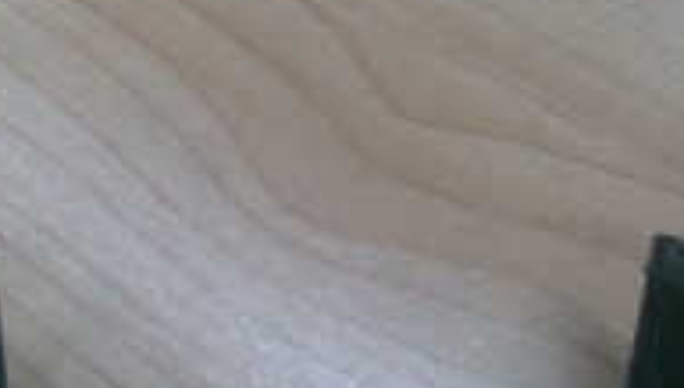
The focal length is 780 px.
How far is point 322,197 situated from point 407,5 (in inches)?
1.65

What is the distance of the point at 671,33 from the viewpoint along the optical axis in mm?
140

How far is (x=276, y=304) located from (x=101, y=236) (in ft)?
0.09

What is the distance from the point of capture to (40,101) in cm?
12.1

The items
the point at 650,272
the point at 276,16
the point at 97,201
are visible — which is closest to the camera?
the point at 650,272

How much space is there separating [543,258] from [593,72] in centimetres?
3.7

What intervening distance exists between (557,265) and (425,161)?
24mm

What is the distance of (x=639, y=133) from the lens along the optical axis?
0.13 m

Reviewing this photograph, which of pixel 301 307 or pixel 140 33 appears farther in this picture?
pixel 140 33

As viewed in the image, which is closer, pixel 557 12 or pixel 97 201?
pixel 97 201

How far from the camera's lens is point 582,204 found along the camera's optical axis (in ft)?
0.39

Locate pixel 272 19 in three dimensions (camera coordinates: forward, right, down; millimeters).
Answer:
(134, -12, -30)

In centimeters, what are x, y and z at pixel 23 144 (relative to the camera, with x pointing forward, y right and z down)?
(11.6, -5.0, -0.8)

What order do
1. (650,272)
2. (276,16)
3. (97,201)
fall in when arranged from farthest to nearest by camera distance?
(276,16)
(97,201)
(650,272)

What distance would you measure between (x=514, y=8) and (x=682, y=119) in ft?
0.11

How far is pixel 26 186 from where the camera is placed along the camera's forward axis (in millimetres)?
113

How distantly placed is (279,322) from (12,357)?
0.120 ft

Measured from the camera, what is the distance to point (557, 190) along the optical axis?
0.12 m

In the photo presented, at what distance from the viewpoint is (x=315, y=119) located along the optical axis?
124 millimetres

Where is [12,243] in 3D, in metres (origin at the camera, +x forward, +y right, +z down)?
(0.107, -0.048, 0.007)

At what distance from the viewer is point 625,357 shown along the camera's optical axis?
0.11 metres

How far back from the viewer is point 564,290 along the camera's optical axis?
112 mm
